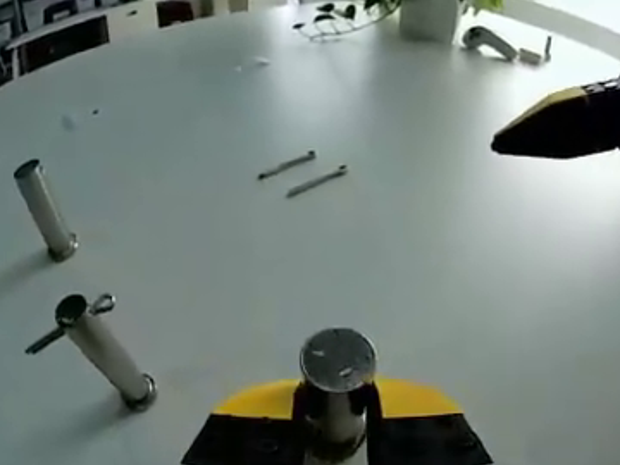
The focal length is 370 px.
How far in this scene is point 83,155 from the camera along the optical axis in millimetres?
301

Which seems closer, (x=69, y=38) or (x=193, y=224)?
(x=193, y=224)

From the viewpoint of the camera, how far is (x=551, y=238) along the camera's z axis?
21.5 centimetres

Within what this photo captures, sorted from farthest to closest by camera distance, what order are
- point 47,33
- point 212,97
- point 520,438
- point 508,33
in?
point 47,33 → point 508,33 → point 212,97 → point 520,438

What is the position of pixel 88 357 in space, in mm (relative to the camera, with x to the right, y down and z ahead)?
(-80, 45, 108)

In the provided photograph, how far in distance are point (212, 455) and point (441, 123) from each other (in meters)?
0.356

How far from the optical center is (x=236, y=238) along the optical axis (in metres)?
0.218

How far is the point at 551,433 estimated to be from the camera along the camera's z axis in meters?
0.119

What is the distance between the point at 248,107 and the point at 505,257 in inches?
11.35

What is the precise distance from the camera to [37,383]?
13.6cm

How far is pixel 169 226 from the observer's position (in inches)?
8.89

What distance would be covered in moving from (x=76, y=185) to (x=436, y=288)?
287mm

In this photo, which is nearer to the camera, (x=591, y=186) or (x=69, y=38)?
(x=591, y=186)

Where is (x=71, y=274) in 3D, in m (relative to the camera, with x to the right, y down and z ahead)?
(-0.150, 0.027, 0.192)

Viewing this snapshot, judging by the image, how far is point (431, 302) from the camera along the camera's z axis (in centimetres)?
18.1

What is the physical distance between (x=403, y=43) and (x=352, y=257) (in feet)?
1.956

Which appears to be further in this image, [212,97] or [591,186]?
[212,97]

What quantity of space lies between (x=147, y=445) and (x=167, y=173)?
0.208m

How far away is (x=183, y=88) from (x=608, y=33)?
2.335 m

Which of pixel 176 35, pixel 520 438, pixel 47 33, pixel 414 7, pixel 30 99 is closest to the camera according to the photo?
pixel 520 438

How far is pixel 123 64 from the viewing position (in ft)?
1.845

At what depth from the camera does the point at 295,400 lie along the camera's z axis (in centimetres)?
9.3

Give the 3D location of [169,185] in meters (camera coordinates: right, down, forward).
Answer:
(-0.106, -0.035, 0.260)
